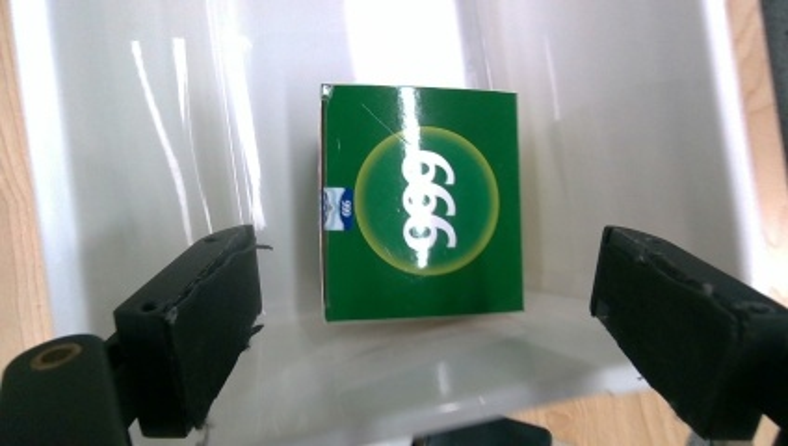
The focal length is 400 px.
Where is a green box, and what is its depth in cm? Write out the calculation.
Position in the image: (419, 162)
Opposite edges: (415, 88), (423, 316)
Size in the image = √((423 − 415)² + (316 − 88)²) = 228 px
Real size ≈ 8.3 cm
Distance from the camera = focal length × real size / size in the image = 400 × 8.3 / 228 = 14.6 cm
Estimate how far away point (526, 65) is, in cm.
24.2
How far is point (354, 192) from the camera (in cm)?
14.4
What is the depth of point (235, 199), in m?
0.214
